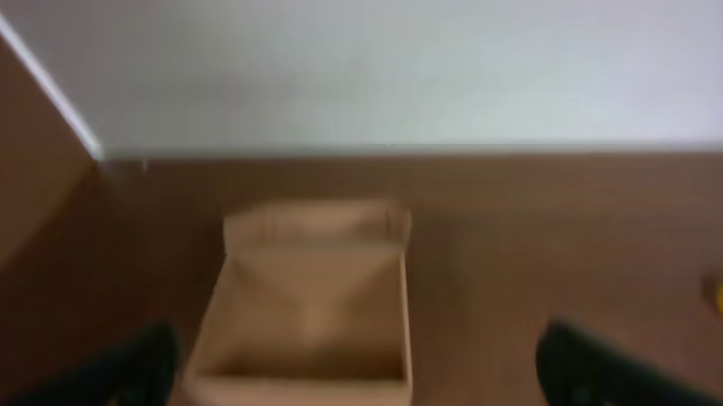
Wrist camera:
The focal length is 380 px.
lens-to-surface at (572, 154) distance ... 25.2 in
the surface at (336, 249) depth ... 16.3 in
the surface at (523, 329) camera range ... 17.0 in
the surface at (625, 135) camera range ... 24.4 in
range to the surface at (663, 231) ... 20.2 in
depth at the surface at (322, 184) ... 25.0 in
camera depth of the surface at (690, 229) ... 20.2 in
